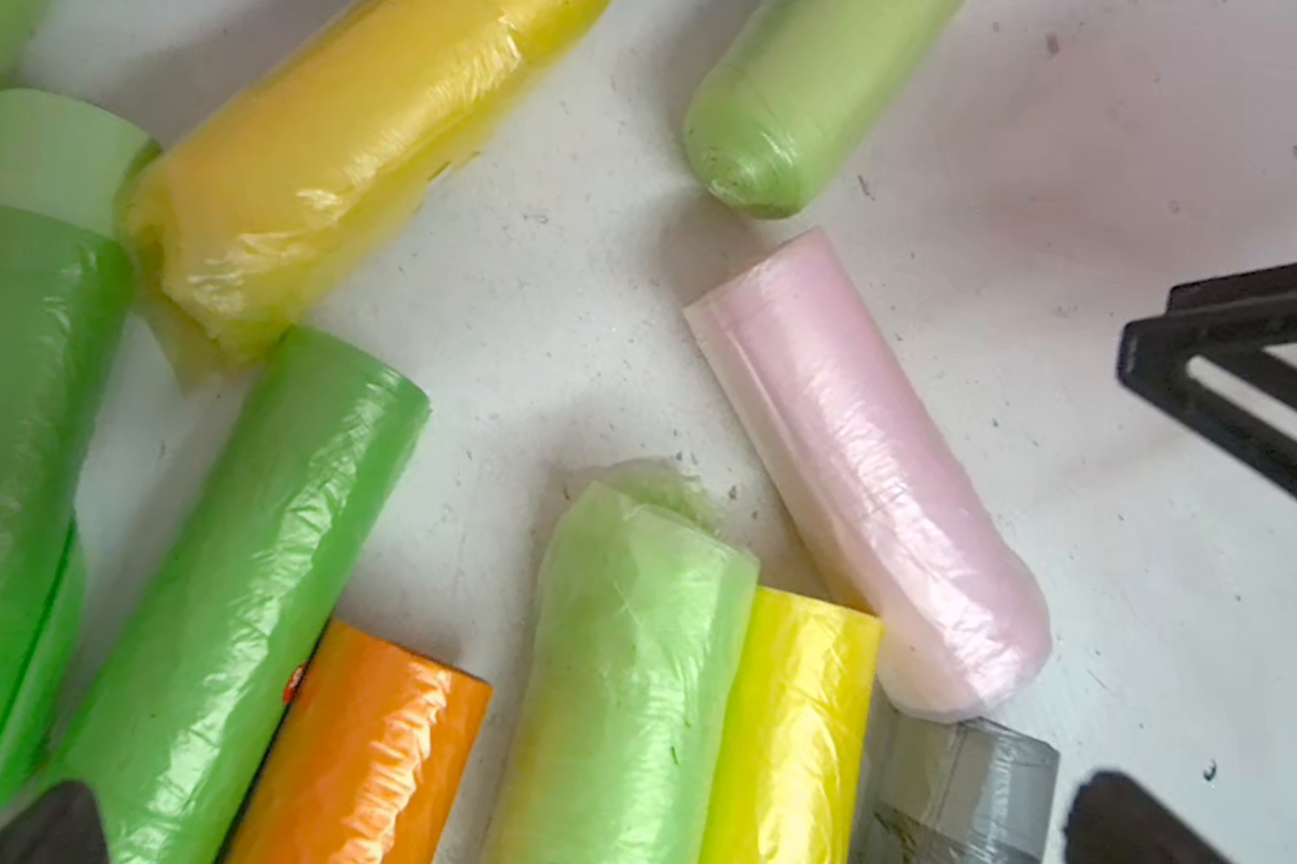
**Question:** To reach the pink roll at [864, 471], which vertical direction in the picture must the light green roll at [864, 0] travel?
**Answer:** down

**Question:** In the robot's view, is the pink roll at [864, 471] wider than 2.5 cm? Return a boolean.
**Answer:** true

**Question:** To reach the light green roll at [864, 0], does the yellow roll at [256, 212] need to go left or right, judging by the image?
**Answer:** right

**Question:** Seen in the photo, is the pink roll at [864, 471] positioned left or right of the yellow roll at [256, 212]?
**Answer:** right

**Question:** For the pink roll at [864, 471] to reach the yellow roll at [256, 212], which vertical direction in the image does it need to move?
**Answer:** up

